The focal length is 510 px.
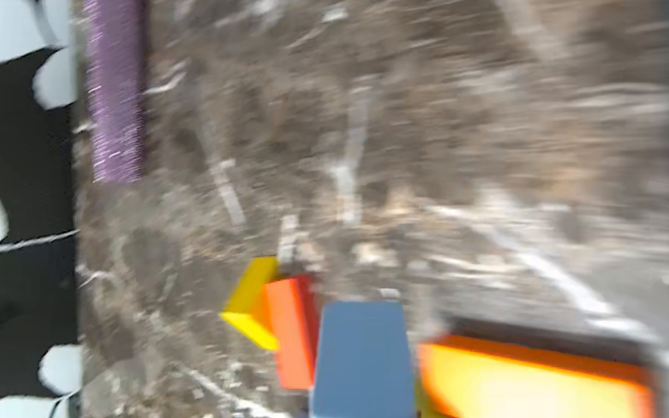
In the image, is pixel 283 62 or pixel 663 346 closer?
pixel 663 346

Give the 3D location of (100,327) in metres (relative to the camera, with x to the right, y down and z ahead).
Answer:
(-0.266, 0.123, 0.603)

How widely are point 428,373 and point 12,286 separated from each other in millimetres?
620

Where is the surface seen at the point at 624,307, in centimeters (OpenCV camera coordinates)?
(10.4, 3.2, 18.0)

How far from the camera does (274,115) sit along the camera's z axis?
0.32m

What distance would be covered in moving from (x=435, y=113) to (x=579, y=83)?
6.6 centimetres

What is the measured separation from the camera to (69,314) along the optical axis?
0.71 metres

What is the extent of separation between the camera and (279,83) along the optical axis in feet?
1.02

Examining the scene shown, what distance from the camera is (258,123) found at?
1.093 ft

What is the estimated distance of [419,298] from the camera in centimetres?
24.9

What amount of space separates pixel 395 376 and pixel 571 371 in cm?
13.1

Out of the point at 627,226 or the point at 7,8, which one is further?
the point at 7,8

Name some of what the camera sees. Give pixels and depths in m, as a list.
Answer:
- held blue block [361, 386]: 0.079 m

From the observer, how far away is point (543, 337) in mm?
204

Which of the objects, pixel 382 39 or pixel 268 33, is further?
pixel 268 33

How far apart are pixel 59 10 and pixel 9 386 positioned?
0.45 meters

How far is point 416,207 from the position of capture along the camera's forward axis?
243mm

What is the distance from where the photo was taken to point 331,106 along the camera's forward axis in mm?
280
